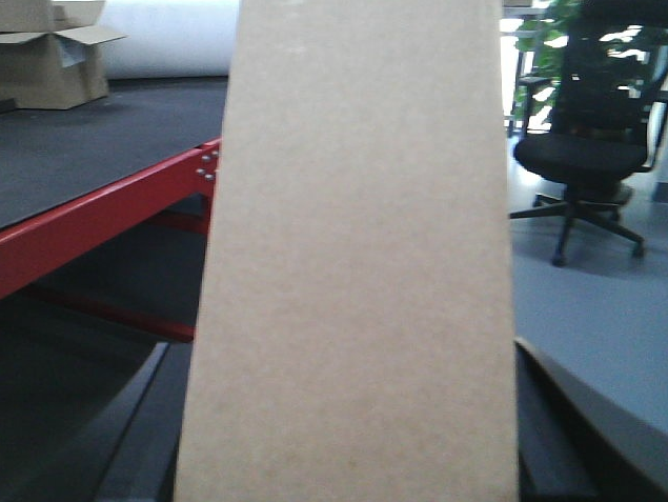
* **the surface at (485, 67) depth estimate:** 88 millimeters
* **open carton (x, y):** (49, 61)
